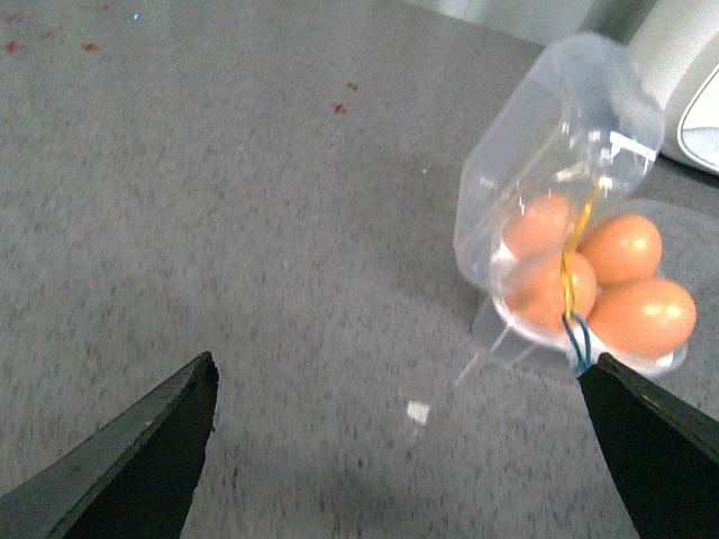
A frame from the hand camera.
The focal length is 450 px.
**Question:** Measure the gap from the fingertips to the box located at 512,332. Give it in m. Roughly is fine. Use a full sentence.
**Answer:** The box located at 512,332 is located 0.13 m from the end effector's fingertips.

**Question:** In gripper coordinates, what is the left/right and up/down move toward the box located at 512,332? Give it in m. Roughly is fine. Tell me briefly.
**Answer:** Go 0.07 m to the right and 0.06 m down.

